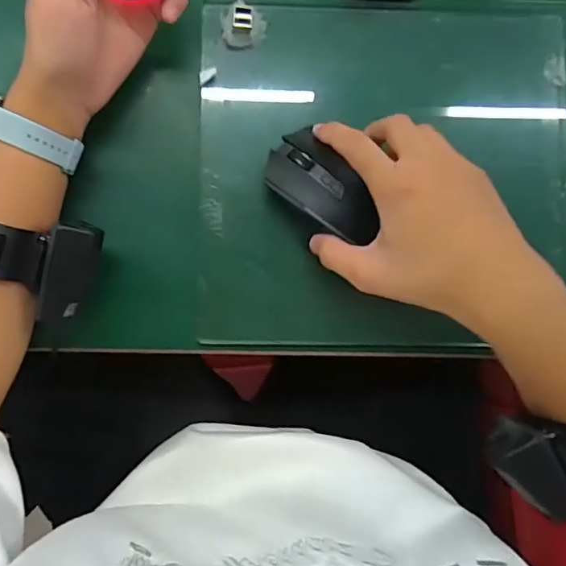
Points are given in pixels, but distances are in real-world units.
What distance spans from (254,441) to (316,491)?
64 mm

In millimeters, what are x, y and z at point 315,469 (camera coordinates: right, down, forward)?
(22, 142, 426)

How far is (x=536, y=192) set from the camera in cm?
43.6

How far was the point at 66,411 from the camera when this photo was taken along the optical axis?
0.52m

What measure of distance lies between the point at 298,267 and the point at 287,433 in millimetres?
145

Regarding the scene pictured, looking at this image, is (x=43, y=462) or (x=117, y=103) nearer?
(x=117, y=103)

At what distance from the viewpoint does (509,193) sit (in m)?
0.44

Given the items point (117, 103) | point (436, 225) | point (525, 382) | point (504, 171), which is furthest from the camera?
point (504, 171)

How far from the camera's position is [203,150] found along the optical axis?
0.39 meters

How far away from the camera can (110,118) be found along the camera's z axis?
38.9cm

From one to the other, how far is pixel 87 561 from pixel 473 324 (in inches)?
10.60

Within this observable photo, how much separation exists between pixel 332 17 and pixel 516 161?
194mm

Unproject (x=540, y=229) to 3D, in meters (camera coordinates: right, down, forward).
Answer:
(0.207, -0.048, 0.439)

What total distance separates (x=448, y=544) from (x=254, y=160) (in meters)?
0.29

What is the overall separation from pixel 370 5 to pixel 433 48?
0.211 ft

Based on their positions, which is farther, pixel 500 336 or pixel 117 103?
pixel 117 103

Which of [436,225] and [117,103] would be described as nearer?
[436,225]

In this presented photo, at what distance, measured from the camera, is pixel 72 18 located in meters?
0.28

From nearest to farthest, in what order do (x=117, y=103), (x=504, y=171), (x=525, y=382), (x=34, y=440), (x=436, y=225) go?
(x=436, y=225), (x=525, y=382), (x=117, y=103), (x=504, y=171), (x=34, y=440)

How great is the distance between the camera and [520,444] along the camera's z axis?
0.33 metres

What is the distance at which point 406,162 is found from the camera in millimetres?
329

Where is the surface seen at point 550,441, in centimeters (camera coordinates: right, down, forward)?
(15.7, 9.1, 34.3)

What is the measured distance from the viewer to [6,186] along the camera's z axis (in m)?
0.31
